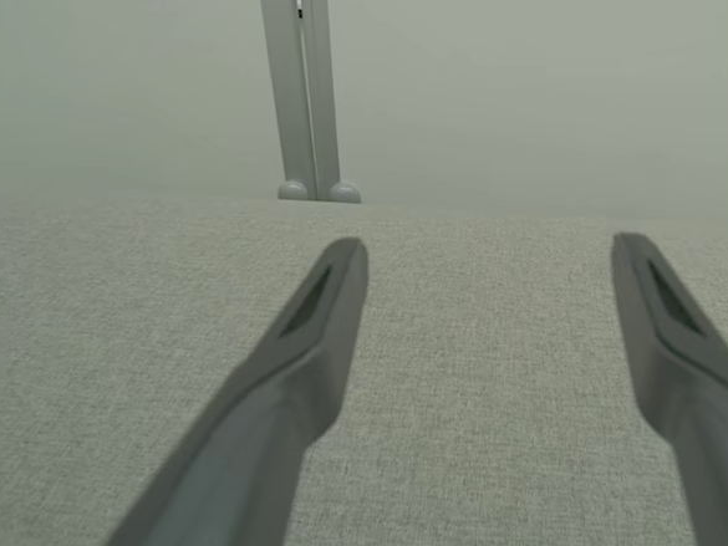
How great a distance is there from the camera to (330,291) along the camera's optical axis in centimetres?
9.5

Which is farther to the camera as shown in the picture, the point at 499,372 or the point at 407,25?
the point at 407,25

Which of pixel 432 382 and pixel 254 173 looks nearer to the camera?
pixel 432 382

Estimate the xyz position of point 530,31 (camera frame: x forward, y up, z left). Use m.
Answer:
(0.634, 0.264, -0.180)

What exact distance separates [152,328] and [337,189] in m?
0.484

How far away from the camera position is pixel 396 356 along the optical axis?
0.307 meters

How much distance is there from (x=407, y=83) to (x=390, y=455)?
531 millimetres

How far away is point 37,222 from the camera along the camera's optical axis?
459 millimetres

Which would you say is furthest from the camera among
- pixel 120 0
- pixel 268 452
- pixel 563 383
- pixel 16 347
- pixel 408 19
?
pixel 120 0

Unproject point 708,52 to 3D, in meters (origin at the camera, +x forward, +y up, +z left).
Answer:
(0.601, 0.238, -0.373)

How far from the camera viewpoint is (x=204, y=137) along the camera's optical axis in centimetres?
80.1

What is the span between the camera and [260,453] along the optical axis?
7.3 centimetres

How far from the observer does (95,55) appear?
2.535 ft

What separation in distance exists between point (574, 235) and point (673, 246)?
6.7 centimetres

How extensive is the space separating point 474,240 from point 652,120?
0.387m

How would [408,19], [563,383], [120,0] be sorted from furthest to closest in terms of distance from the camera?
1. [120,0]
2. [408,19]
3. [563,383]

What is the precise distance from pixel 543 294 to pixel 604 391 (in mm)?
80

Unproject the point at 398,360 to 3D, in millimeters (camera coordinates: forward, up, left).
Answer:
(306, -42, -17)

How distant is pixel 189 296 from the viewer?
361 millimetres

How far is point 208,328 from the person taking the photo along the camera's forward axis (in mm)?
335

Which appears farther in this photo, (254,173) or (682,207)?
(254,173)

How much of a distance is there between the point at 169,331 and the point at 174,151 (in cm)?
53.9

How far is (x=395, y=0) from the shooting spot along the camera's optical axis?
0.652 metres
